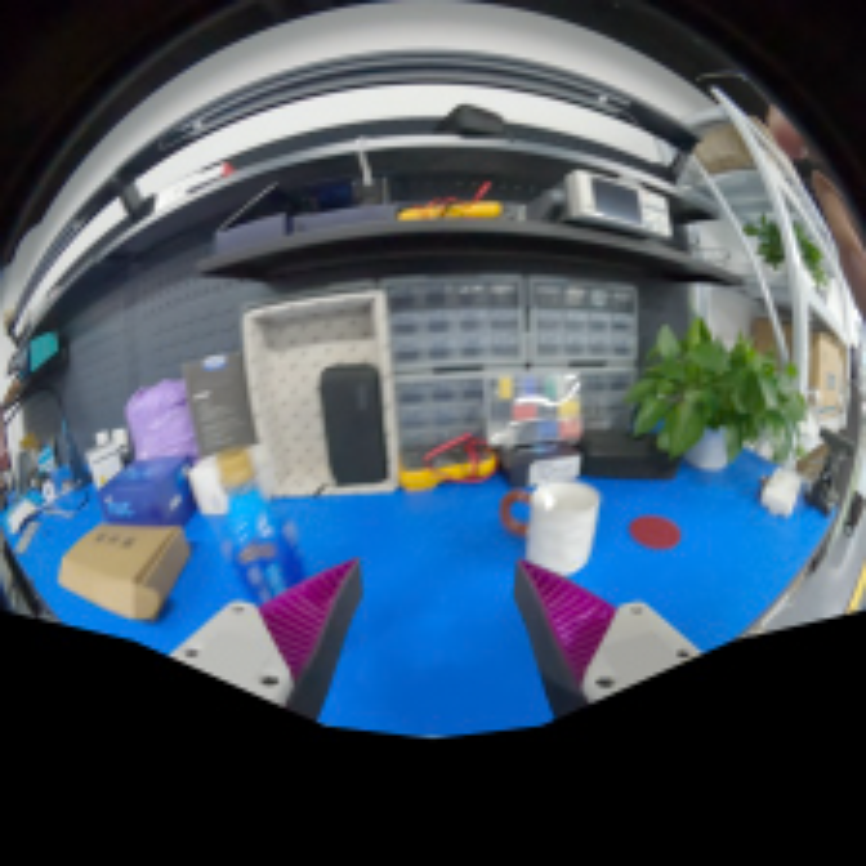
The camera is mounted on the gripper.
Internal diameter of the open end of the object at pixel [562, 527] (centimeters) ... 7.5 cm
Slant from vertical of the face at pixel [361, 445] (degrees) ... 0°
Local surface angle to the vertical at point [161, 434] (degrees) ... 9°
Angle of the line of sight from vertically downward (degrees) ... 71°
